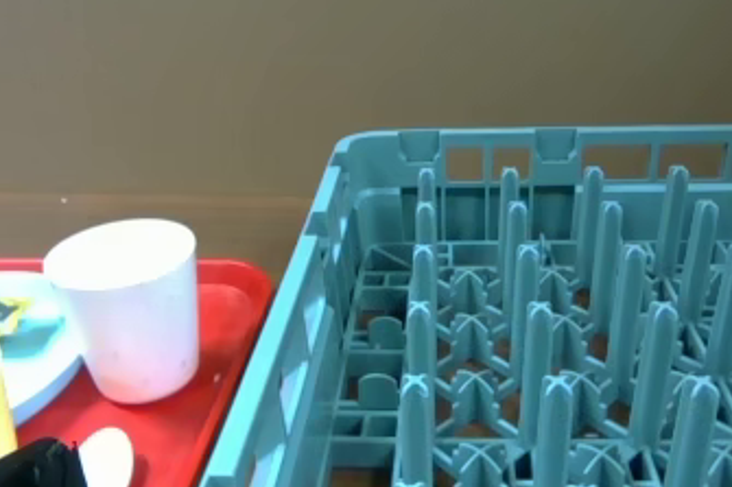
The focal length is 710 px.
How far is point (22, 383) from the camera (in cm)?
37.2
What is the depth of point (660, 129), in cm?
47.3
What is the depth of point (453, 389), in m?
0.361
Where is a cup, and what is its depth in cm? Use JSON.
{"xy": [121, 269], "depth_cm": 37.1}
